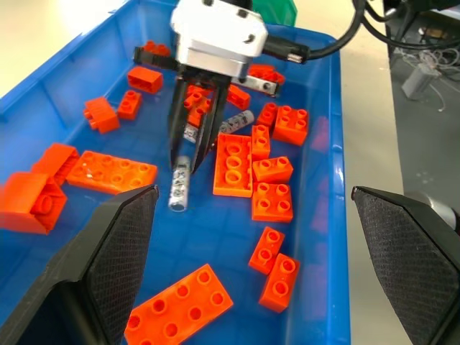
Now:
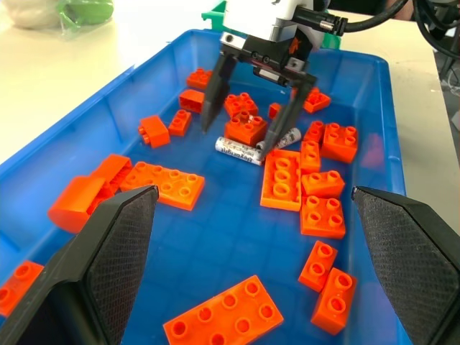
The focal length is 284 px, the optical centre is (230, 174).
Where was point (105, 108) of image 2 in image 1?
[41, 92]
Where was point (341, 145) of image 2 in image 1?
[292, 129]
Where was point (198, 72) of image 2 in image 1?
[147, 46]
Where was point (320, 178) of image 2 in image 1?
[270, 165]
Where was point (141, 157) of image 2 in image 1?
[88, 145]
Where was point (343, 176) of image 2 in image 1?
[292, 161]
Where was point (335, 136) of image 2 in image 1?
[286, 120]
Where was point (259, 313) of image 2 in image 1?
[210, 300]
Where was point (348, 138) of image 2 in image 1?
[299, 121]
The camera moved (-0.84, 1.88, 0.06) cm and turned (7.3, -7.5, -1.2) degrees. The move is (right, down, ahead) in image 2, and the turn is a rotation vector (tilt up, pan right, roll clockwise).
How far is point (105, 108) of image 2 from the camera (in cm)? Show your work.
In image 1: (41, 92)
Lens distortion: small
With the camera's turn undone = (41, 92) rotated by (-7.3, 7.5, 1.2) degrees = (96, 131)
Disparity in y = 131 - 108 = 23 px
Pixels from centre = 131 - 174 = -43 px
Depth = (focal length · move down - pixels from centre · move ahead) / disparity = (284 · 1.88 - (-43) · 0.06) / 23 = (533.92 - (-2.58)) / 23 = 536.5 / 23 = 23.3 cm
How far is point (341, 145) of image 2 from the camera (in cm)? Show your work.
In image 1: (292, 129)
Lens distortion: small
With the camera's turn undone = (292, 129) rotated by (-7.3, 7.5, 1.2) degrees = (332, 166)
Disparity in y = 166 - 145 = 21 px
Pixels from centre = 166 - 174 = -8 px
Depth = (focal length · move down - pixels from centre · move ahead) / disparity = (284 · 1.88 - (-8) · 0.06) / 21 = (533.92 - (-0.48)) / 21 = 534.4 / 21 = 25.4 cm
